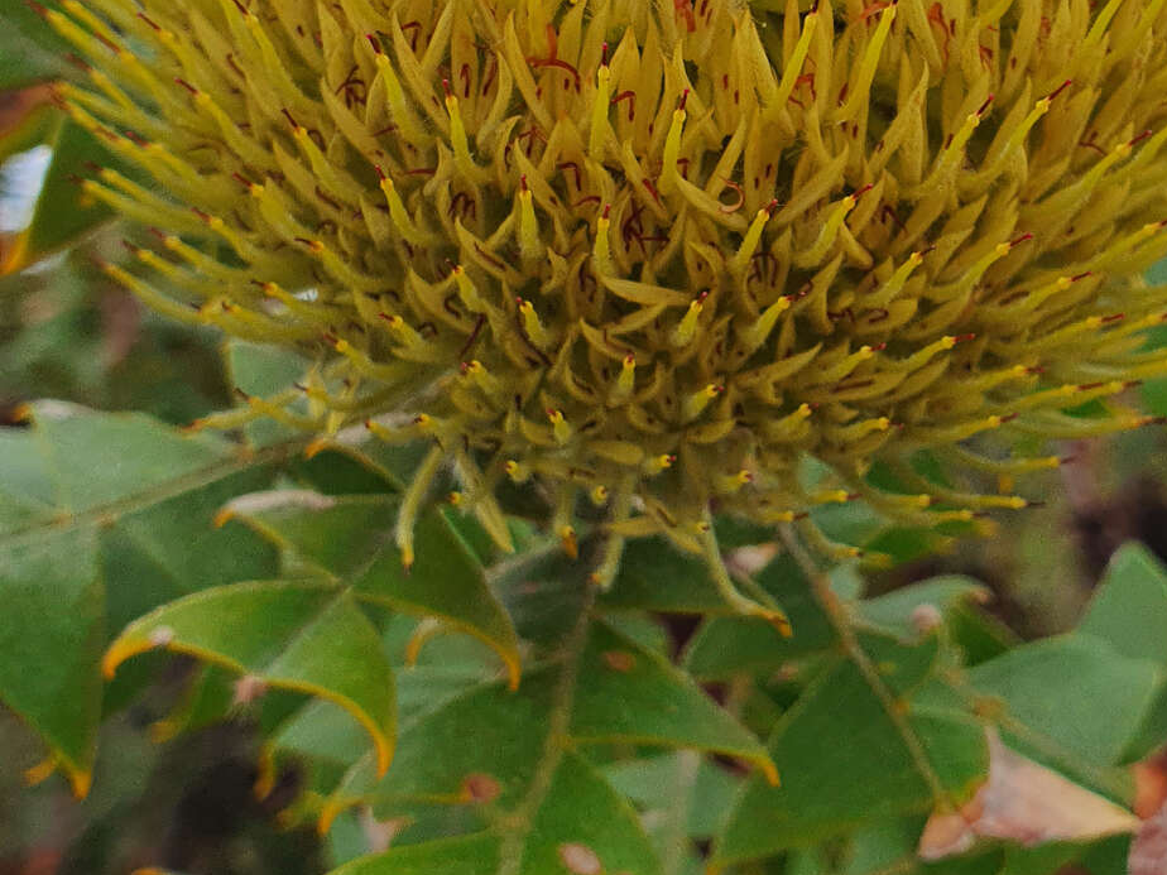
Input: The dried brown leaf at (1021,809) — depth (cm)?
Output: Looks like 18.5 cm.
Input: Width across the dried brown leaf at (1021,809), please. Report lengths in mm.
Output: I'd estimate 11 mm.
